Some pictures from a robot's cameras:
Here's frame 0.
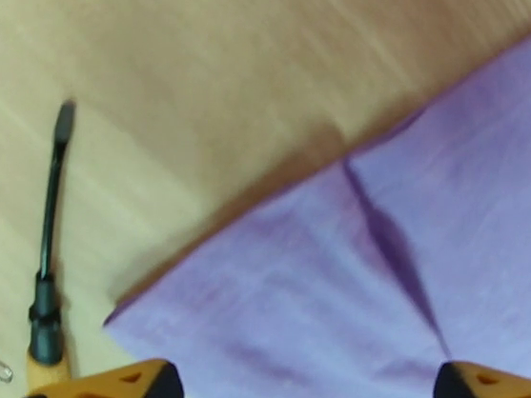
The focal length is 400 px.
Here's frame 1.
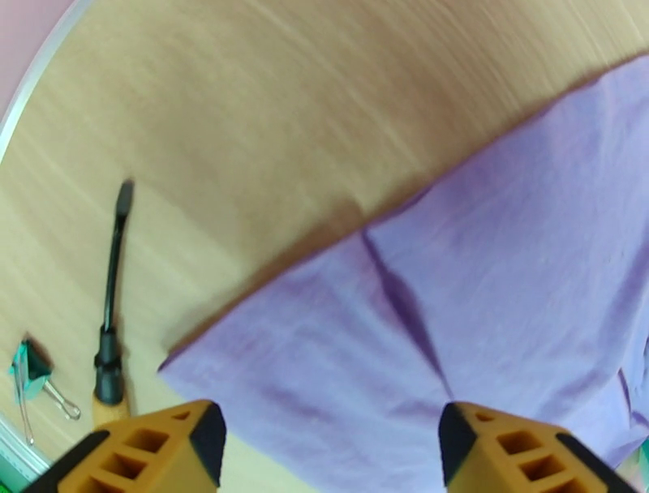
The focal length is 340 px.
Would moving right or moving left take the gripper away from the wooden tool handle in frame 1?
right
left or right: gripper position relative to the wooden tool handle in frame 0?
right
